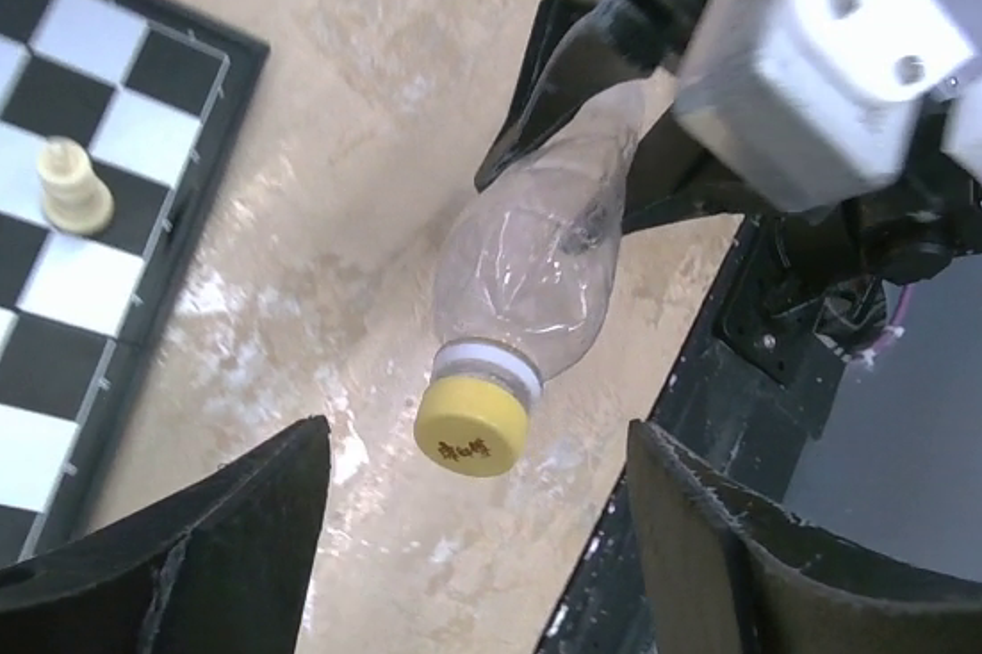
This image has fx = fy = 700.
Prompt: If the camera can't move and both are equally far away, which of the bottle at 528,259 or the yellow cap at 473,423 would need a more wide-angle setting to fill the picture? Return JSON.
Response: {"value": "the bottle"}

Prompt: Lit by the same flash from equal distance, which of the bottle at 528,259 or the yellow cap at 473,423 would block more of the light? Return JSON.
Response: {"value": "the bottle"}

